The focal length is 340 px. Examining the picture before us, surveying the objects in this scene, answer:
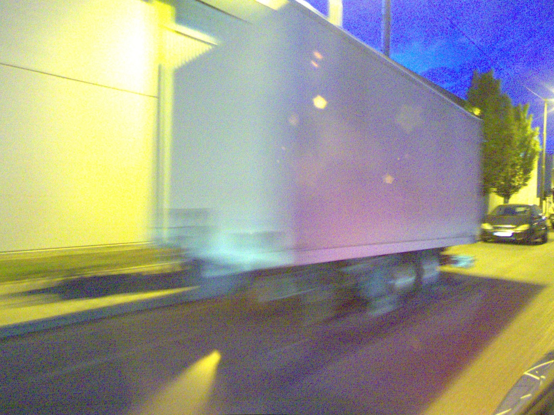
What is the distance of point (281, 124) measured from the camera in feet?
10.6

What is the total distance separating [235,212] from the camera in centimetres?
359

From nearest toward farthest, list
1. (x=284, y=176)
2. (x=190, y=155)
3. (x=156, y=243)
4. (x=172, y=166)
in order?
(x=284, y=176) → (x=190, y=155) → (x=172, y=166) → (x=156, y=243)

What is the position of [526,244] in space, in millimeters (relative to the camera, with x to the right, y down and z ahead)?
(9156, 1311, 13187)

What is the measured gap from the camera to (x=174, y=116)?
15.0 feet

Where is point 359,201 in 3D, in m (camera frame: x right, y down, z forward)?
(0.98, -0.07, 4.17)

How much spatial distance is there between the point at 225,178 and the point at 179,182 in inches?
39.7

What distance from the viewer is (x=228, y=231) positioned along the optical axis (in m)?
3.66

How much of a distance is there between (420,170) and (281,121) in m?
3.06

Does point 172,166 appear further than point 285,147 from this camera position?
Yes

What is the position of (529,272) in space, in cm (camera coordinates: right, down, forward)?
(543, 134, 773)

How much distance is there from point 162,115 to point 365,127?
9.11 ft

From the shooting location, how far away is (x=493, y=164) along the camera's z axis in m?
20.2

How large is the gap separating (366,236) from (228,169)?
187 cm

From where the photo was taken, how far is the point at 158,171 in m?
4.86

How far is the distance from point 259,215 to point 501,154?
2132 centimetres

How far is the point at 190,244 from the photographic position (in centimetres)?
388

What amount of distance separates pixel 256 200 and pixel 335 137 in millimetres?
1208

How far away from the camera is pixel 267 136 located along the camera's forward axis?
3.27 metres

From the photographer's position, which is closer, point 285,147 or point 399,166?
point 285,147

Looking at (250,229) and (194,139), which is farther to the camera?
(194,139)

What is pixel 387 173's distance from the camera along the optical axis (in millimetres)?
4660

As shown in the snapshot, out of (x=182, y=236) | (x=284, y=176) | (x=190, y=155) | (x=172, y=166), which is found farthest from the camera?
(x=172, y=166)
